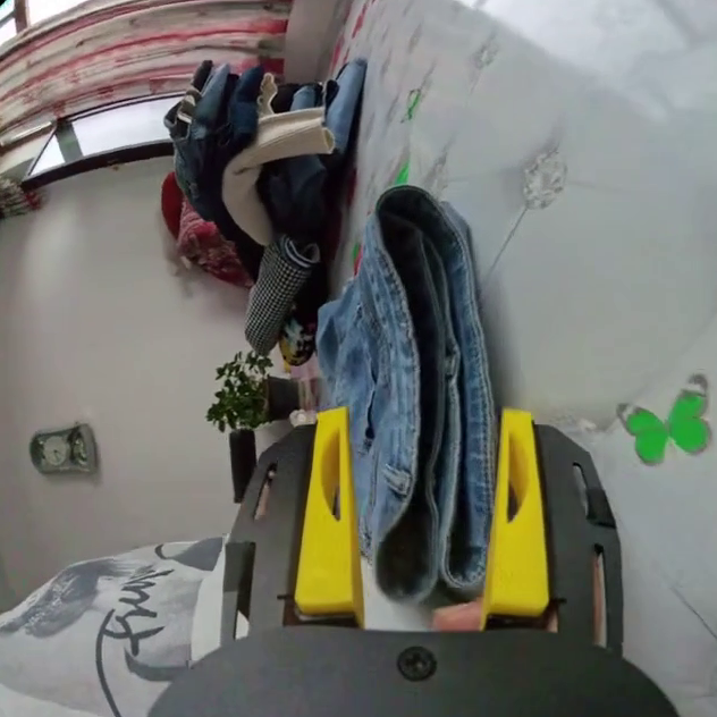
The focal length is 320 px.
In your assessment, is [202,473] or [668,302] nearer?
[668,302]

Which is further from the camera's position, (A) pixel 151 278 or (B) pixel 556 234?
(A) pixel 151 278

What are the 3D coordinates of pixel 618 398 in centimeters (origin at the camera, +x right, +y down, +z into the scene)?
(10.4, 1.2, 10.1)

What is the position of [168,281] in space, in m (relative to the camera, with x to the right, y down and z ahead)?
(-1.178, -0.504, 1.824)

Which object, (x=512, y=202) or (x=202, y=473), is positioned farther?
(x=202, y=473)

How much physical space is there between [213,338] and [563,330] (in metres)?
2.05

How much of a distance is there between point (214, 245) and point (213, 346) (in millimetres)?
600

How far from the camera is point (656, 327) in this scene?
87 millimetres

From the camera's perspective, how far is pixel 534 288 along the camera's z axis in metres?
0.15

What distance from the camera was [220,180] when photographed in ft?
2.02

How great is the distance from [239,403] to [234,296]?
2.803 feet

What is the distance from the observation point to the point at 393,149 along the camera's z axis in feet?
1.23

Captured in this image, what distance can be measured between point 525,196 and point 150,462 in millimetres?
2120

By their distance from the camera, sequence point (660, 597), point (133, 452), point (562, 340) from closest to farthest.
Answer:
1. point (660, 597)
2. point (562, 340)
3. point (133, 452)

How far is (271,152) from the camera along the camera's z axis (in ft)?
1.80

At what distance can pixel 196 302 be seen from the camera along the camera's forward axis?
1.90 meters

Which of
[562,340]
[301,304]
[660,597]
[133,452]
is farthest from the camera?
[133,452]

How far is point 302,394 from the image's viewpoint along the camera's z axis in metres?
1.47

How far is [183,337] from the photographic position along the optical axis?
6.046ft

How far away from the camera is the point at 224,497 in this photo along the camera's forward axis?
69.80 inches

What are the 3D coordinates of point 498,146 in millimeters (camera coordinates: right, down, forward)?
(83, -142, 174)

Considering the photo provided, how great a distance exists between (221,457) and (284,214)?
1562 millimetres
